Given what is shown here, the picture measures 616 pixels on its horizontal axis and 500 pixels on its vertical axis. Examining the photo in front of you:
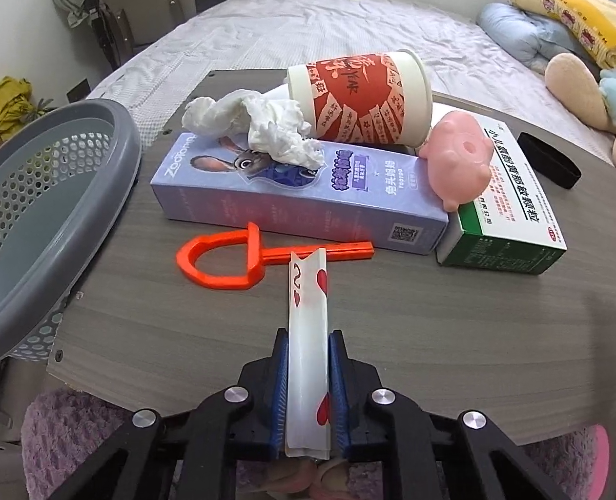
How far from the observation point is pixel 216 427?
2.45 inches

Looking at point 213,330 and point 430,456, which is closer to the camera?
point 430,456

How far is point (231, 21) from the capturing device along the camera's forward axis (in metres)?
0.681

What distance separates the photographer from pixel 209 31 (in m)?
0.623

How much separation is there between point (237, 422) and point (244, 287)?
77mm

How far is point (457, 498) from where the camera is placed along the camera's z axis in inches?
1.87

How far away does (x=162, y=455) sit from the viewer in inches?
2.28

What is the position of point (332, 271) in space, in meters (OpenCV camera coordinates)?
(0.012, 0.011, 0.148)

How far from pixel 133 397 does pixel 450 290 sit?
168mm

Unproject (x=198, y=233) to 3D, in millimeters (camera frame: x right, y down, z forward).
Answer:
(-60, -10, 158)

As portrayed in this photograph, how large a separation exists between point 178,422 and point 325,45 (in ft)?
2.270

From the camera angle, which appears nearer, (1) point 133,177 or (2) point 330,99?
(2) point 330,99

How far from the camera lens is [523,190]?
146 millimetres

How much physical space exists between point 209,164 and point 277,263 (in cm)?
6.2

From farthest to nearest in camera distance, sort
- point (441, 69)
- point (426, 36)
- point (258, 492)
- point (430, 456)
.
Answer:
point (426, 36) > point (441, 69) > point (258, 492) > point (430, 456)

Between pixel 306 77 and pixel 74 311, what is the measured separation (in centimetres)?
18.9

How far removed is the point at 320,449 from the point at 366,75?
7.24 inches

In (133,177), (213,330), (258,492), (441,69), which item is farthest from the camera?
(441,69)

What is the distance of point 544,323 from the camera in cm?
13.3

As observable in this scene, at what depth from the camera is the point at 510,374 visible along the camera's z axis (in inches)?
4.66

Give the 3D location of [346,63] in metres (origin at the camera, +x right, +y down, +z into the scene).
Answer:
(0.022, -0.111, 0.152)

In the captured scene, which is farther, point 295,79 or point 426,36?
point 426,36

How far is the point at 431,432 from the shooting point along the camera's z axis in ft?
0.211
